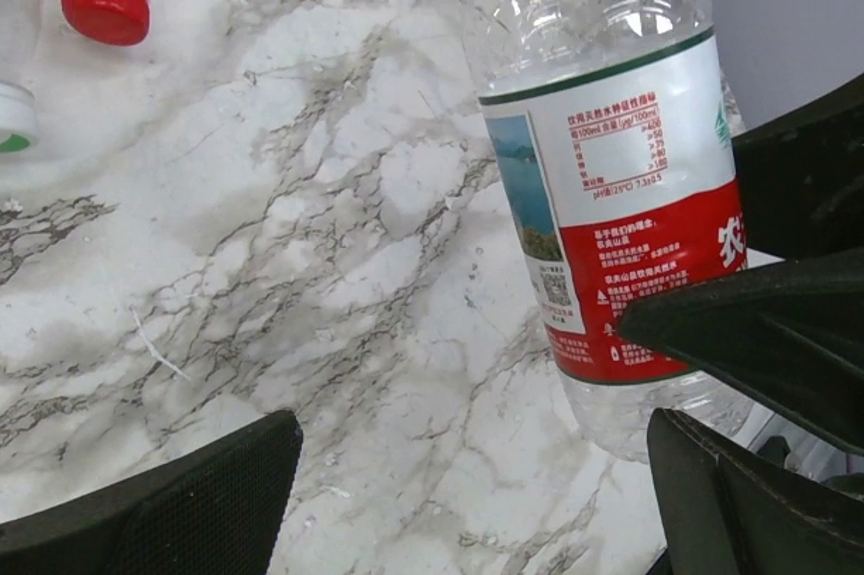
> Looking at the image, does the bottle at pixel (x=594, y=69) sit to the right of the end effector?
yes
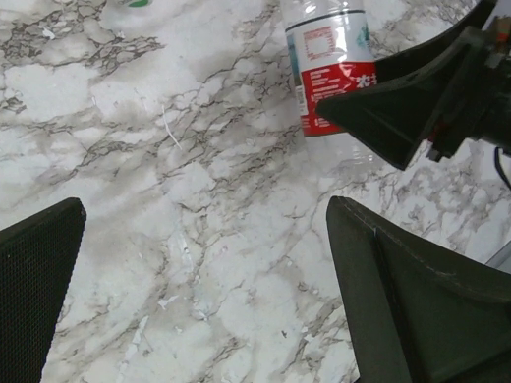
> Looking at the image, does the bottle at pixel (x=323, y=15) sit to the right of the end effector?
yes
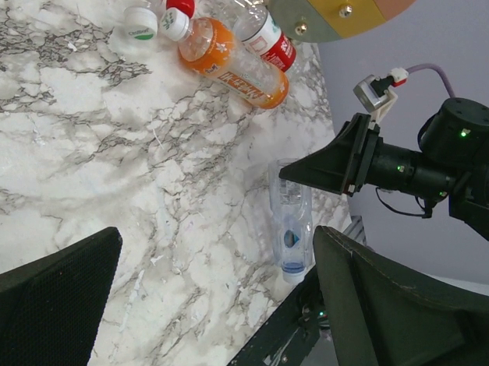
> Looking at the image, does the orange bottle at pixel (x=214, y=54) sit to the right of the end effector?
no
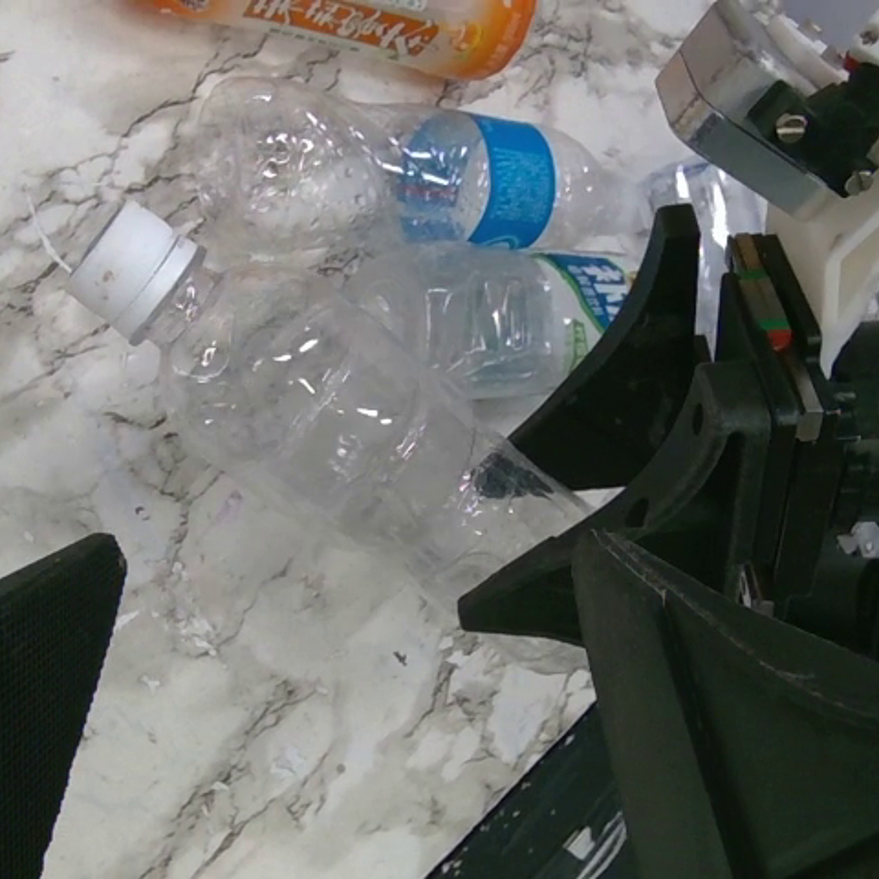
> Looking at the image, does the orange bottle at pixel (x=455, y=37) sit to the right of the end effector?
yes
